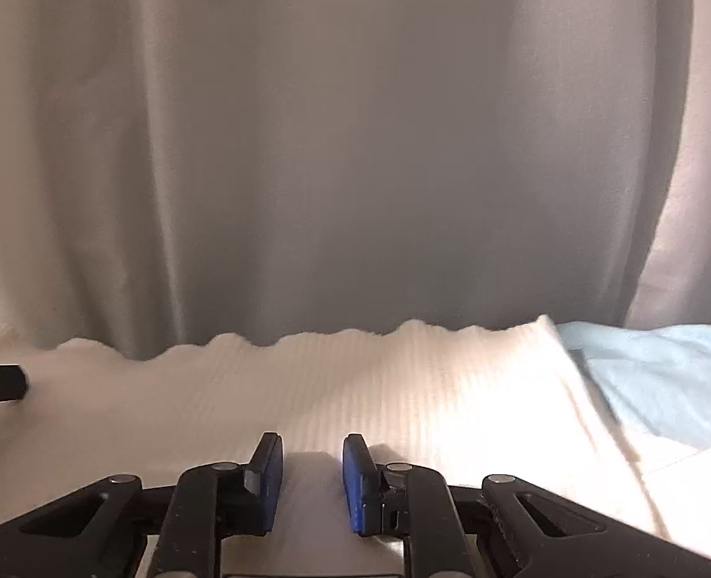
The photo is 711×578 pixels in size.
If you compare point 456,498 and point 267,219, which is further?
point 267,219

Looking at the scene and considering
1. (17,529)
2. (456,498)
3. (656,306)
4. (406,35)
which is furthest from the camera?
(656,306)

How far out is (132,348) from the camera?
13.05 inches

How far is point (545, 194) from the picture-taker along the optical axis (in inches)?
11.22

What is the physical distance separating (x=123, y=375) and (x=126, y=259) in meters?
0.118

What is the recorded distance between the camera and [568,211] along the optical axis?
291mm

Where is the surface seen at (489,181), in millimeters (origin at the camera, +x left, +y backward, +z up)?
(-85, -281, 69)

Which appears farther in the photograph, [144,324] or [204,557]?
[144,324]

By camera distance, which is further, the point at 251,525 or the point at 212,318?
the point at 212,318

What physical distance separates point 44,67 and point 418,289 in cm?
29.2

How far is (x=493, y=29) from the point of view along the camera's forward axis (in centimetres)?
23.2

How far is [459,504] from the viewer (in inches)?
3.34

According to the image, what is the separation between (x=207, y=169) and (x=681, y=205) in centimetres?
33.1

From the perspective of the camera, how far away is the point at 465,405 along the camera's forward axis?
177 mm

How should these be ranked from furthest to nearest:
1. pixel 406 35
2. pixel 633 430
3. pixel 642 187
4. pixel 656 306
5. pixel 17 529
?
pixel 656 306, pixel 642 187, pixel 406 35, pixel 633 430, pixel 17 529

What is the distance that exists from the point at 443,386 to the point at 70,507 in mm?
151

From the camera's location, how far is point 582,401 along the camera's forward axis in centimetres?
16.0

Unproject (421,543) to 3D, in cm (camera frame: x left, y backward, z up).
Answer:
(-1.1, -6.4, -3.9)

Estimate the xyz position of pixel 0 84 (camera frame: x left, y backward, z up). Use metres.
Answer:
(0.217, -0.209, 0.139)

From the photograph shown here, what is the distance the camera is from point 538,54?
23.9 cm

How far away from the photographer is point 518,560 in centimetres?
6.0

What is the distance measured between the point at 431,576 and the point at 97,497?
0.201ft

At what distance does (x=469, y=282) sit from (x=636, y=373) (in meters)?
0.147
